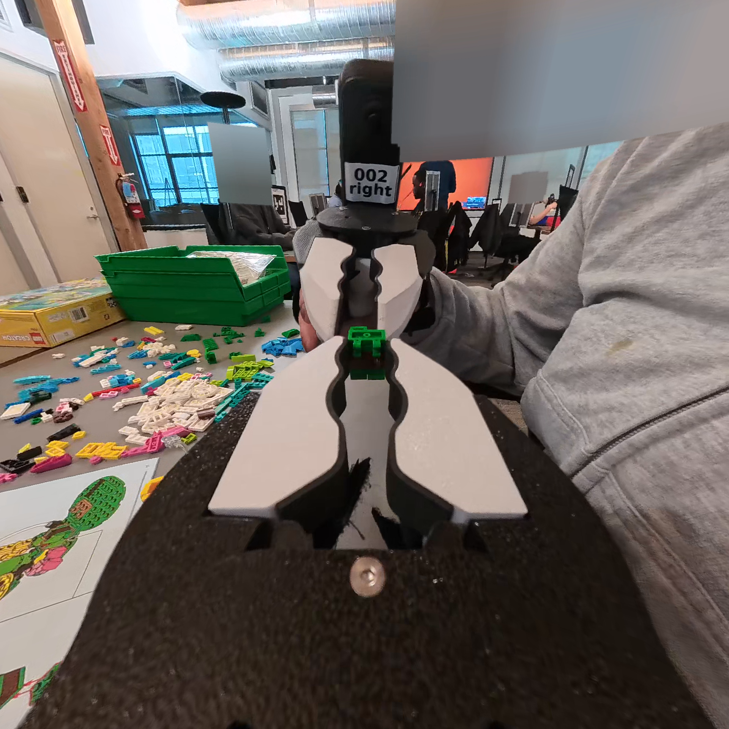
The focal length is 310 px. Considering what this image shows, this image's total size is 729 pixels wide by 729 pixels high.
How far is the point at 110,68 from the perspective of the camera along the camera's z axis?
3.621 meters

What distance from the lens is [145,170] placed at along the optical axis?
480.9 cm

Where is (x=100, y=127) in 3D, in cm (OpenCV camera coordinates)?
(-233.6, -210.1, 270.6)

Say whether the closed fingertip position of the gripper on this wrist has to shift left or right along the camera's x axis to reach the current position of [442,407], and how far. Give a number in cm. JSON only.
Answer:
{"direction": "right", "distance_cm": 2.2}

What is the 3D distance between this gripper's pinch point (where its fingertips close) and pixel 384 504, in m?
0.140

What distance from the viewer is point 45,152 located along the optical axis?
3.480 metres

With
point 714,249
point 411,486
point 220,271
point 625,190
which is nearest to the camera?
point 411,486

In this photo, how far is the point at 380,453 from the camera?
0.898 feet

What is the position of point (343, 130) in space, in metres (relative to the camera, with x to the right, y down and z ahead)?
(-0.014, -0.151, 0.198)

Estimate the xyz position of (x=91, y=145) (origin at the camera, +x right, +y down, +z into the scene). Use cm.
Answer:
(-244.5, -195.9, 273.7)

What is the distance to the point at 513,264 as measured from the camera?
4.385 metres

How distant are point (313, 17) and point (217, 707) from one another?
5.255m

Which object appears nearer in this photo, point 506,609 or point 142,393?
point 506,609

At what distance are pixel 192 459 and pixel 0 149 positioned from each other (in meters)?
5.221

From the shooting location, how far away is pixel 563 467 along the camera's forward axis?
0.166 m

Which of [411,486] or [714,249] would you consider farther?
[714,249]

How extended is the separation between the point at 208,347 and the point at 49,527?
1.021 ft

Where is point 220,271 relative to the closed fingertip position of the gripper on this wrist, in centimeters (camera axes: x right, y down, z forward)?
(-25.0, -15.1, 38.6)

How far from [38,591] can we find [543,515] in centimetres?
26.9

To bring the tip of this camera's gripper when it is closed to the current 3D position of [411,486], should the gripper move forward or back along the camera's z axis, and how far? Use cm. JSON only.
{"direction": "back", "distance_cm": 7.5}

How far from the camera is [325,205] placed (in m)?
3.790

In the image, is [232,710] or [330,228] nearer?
[232,710]

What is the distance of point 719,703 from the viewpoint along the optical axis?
110 millimetres

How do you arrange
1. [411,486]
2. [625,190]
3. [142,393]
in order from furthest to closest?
[142,393], [625,190], [411,486]

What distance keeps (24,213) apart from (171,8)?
9.365 feet

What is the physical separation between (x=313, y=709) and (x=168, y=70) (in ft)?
17.946

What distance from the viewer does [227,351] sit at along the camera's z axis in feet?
1.579
